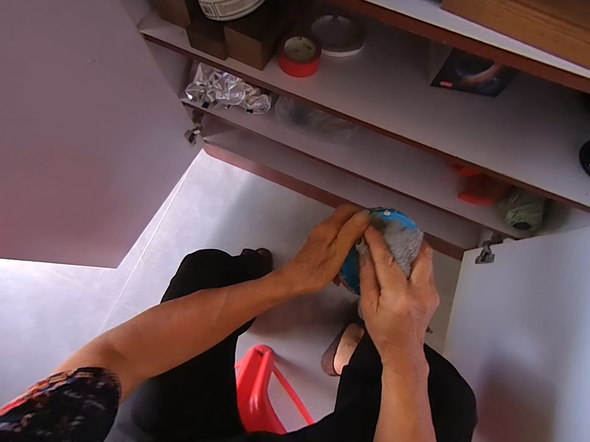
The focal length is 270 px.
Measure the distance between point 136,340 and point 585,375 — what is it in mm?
541

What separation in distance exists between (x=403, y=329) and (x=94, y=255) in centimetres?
65.7

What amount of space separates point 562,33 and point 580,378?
41.4cm

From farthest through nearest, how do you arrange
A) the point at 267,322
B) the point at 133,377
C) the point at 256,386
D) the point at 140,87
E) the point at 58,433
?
the point at 267,322 → the point at 256,386 → the point at 140,87 → the point at 133,377 → the point at 58,433

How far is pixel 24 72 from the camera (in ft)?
1.05

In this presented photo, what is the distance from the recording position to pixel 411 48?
0.44m

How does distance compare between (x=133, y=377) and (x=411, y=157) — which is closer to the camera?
(x=133, y=377)

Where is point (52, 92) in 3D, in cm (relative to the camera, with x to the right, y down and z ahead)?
(-32.5, -17.2, 36.7)

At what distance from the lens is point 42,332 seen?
0.76 m

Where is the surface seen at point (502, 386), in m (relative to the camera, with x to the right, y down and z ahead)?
(0.343, 0.273, 0.452)

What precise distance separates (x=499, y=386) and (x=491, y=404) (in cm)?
3.3

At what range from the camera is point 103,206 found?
57.0 cm

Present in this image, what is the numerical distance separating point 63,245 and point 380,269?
61.0 cm

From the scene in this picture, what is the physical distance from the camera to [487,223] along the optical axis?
544mm

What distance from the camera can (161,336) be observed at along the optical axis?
10.40 inches

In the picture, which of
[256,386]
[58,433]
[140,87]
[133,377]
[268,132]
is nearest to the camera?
[58,433]

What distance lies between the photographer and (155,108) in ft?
1.78

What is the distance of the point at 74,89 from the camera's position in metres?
0.39

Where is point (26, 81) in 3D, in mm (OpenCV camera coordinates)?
(-326, -169, 333)

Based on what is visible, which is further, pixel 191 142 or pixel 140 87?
pixel 191 142

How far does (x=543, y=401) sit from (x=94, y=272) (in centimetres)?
99.7

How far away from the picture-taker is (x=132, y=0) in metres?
0.41
